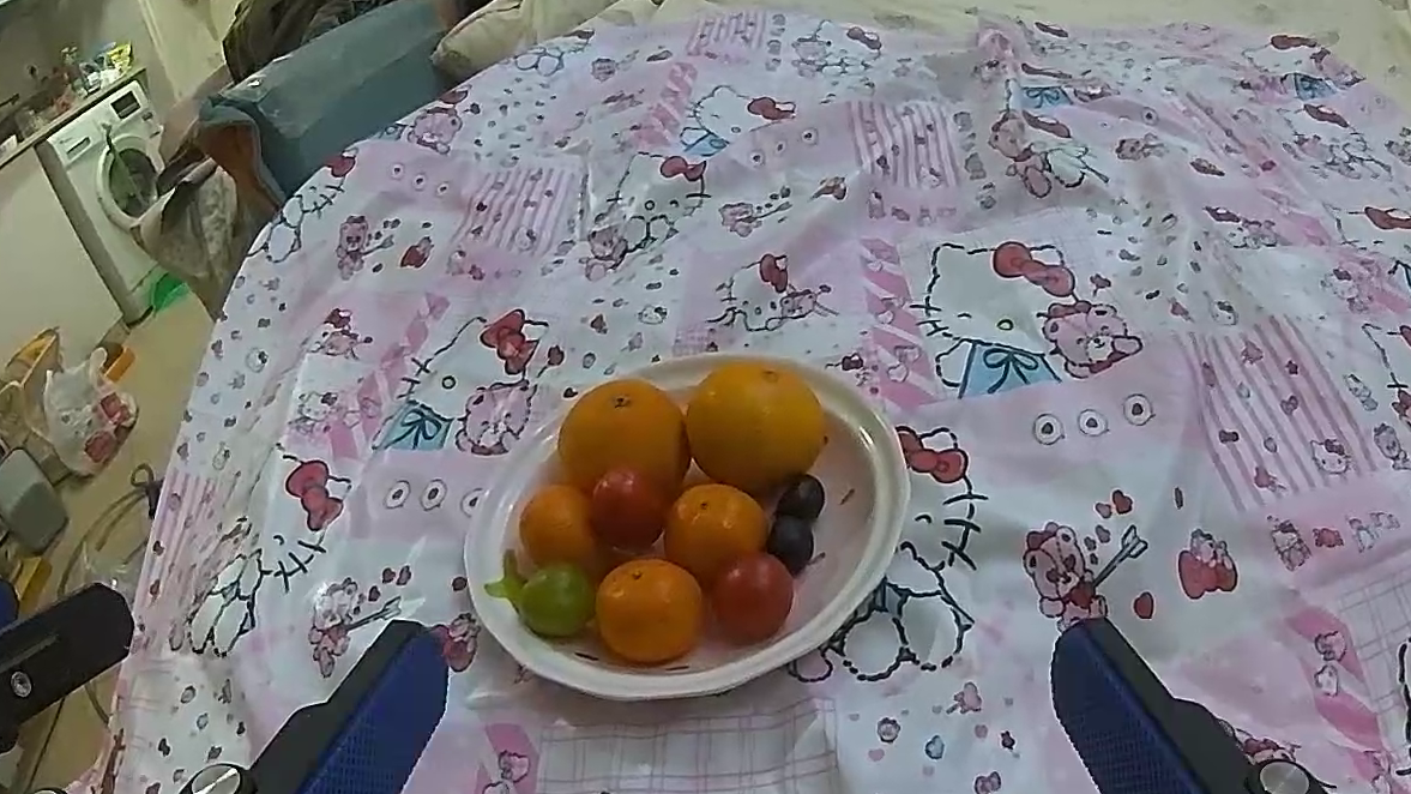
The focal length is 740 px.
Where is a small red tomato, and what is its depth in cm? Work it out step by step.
Pixel: (754, 590)
Edge pixels: (720, 628), (785, 569)
Apparent size = √((785 - 720)² + (628 - 569)²) = 88 px
Actual size ≈ 3.3 cm
Depth = focal length · actual size / apparent size = 740 · 3.3 / 88 = 27.8 cm
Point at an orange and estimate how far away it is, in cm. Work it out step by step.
Pixel: (647, 612)
Edge pixels: (595, 611), (704, 611)
Apparent size = 704 - 595 = 109 px
Actual size ≈ 4.2 cm
Depth = focal length · actual size / apparent size = 740 · 4.2 / 109 = 28.5 cm
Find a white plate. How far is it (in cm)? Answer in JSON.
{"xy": [861, 465], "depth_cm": 32.8}
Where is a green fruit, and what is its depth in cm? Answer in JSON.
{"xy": [554, 601], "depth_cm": 28.0}
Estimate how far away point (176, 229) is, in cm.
68.2
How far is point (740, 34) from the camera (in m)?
0.726
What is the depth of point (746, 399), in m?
0.320
